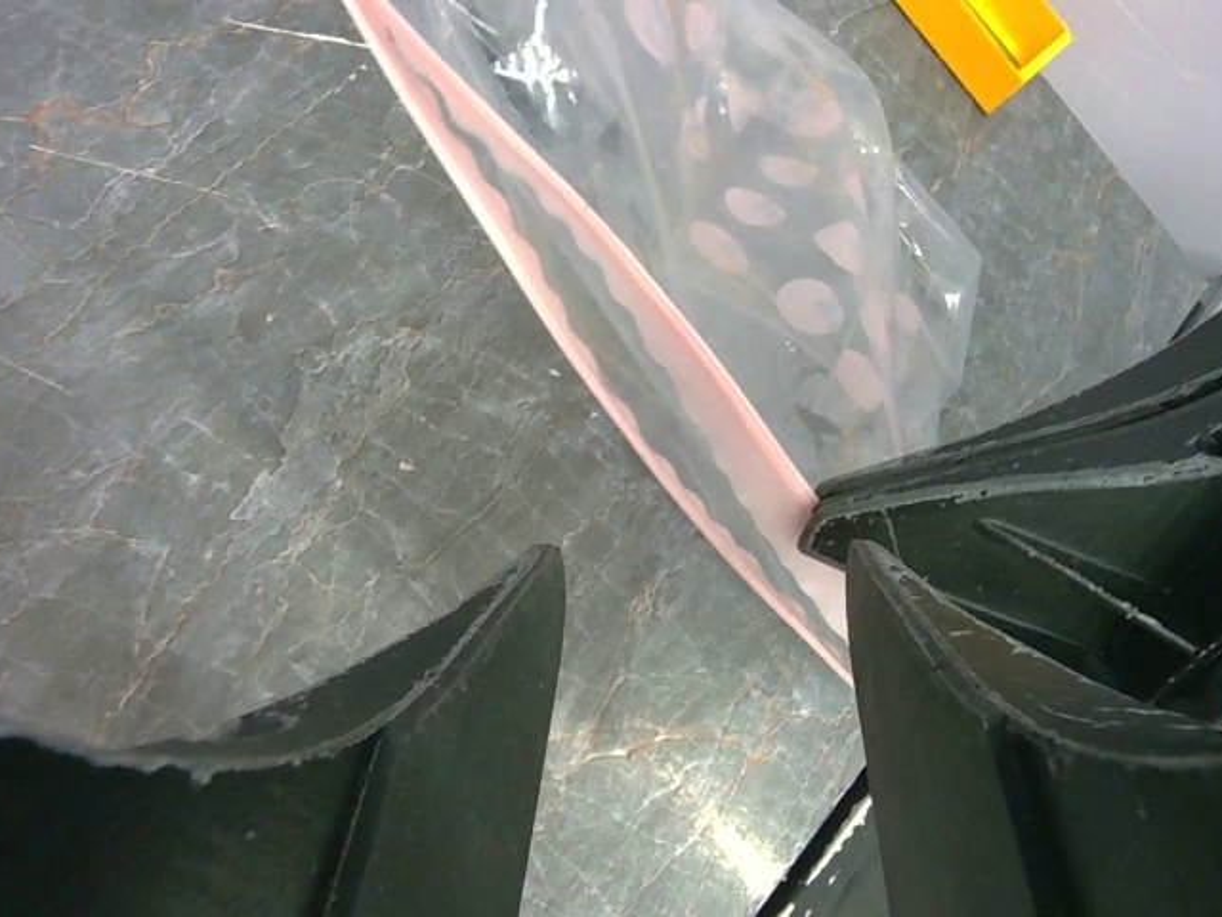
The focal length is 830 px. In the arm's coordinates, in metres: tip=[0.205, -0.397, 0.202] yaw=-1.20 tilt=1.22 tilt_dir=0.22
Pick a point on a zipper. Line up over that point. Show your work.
Zipper: pixel (636, 363)
Going straight down, the gripper lands at: (516, 650)
Offset right in the image ≈ -0.010 m, ignoring height (the point only appears right of the landing spot because of the viewpoint)
Offset up in the image ≈ 0.043 m
Image right, in the arm's axes = (cos(yaw), sin(yaw)) = (cos(-1.20), sin(-1.20)) = (0.362, -0.932)
Image up, in the arm's axes = (-sin(yaw), cos(yaw)) = (0.932, 0.362)
Move = offset right × image right + offset up × image up = -0.010 × (0.362, -0.932) + 0.043 × (0.932, 0.362) = (0.036, 0.025) m
New position = tip + move = (0.205, -0.397) + (0.036, 0.025) = (0.241, -0.372) m
Distance to move = √(0.036² + 0.025²) = 0.044 m
Lined up before moving (within 0.02 m)? 0.044 ≥ 0.02, so no
